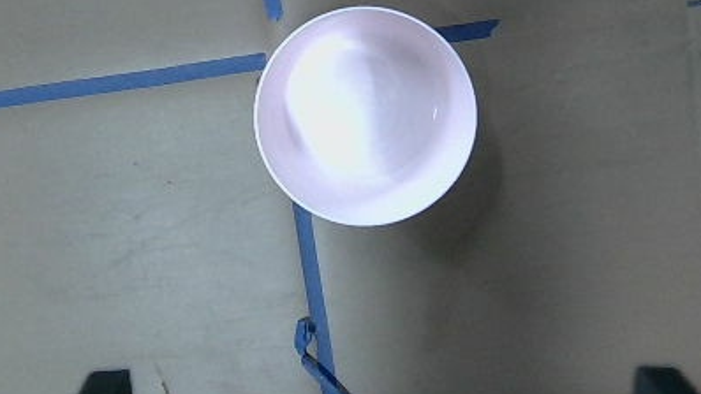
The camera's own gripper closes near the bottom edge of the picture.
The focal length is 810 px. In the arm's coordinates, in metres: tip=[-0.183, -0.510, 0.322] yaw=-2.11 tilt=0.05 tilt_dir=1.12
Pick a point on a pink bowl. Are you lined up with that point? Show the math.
Pink bowl: at (365, 115)
Where the gripper would land: (371, 121)
Error right in the image ≈ -0.003 m
Error up in the image ≈ 0.004 m
Image right, in the arm's axes = (cos(yaw), sin(yaw)) = (cos(-2.11), sin(-2.11)) = (-0.513, -0.858)
Image up, in the arm's axes = (-sin(yaw), cos(yaw)) = (0.858, -0.513)
Move = error right * image right + error up * image up = -0.003 * (-0.513, -0.858) + 0.004 * (0.858, -0.513) = (0.005, 0.001) m
Target = tip + move = (-0.183, -0.510) + (0.005, 0.001) = (-0.178, -0.509) m
Distance to move = sqrt(0.005^2 + 0.001^2) = 0.005 m
Lined up (within 0.02 m)? 0.005 < 0.02, so yes
